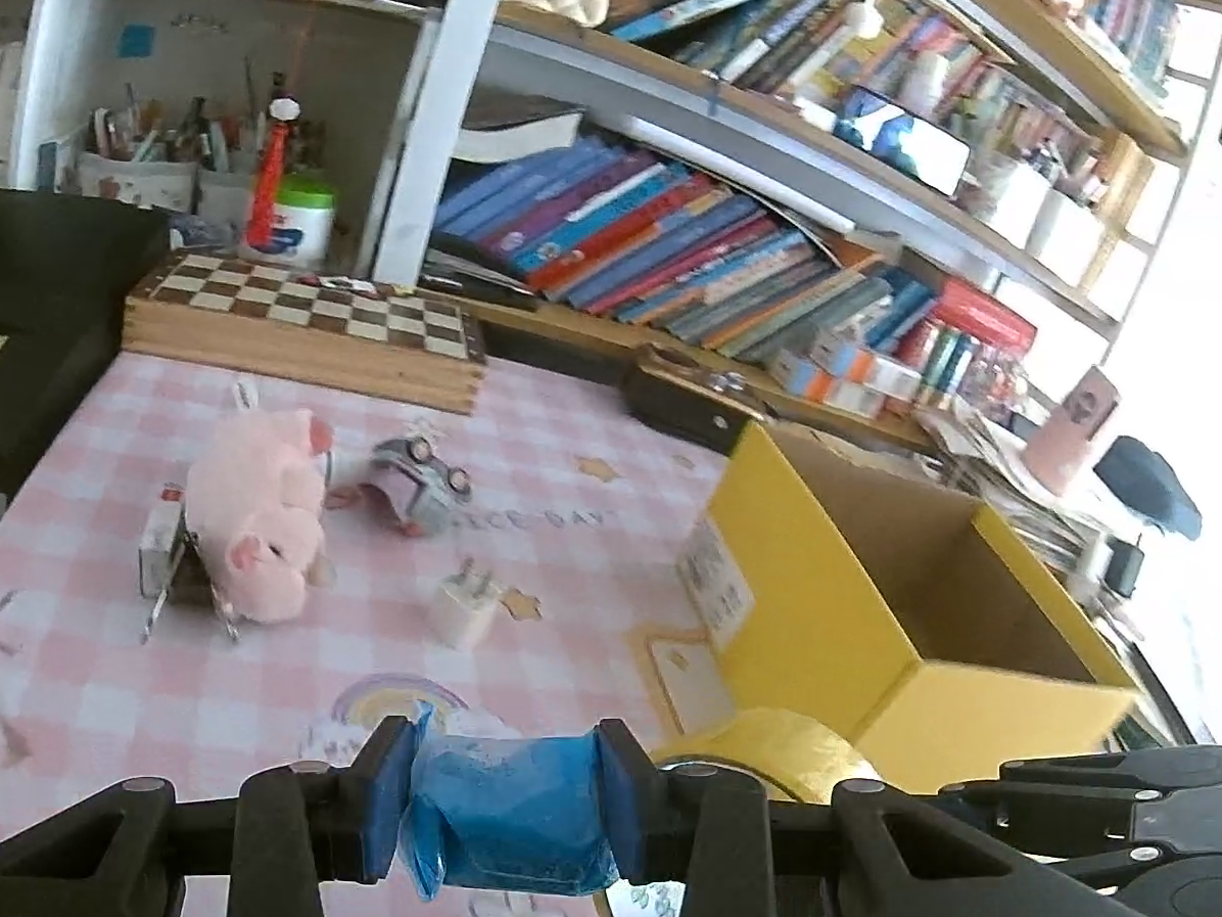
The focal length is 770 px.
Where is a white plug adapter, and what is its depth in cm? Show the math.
Location: (465, 601)
Edge pixels: (444, 644), (481, 570)
Apparent span = √((481 - 444)² + (644 - 570)²) = 83 px
True span ≈ 4.2 cm
Distance = focal length × true span / apparent span = 770 × 4.2 / 83 = 39.0 cm
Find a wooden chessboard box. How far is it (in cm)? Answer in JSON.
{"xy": [311, 327], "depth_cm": 54.0}
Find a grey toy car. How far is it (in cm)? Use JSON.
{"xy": [414, 485], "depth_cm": 42.6}
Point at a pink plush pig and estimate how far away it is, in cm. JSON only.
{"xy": [256, 513], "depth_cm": 33.6}
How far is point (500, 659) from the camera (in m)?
0.388
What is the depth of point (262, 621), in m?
0.342
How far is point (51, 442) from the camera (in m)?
0.431
